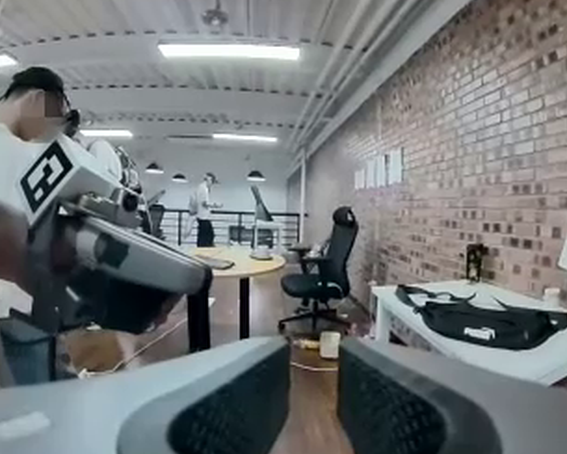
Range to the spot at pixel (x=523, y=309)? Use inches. 30.4 inches
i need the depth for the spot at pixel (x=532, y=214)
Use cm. 91.9 centimetres
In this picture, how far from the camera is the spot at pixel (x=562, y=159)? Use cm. 75.4 centimetres
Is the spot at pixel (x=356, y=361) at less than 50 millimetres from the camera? No
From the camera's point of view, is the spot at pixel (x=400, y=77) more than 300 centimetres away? No
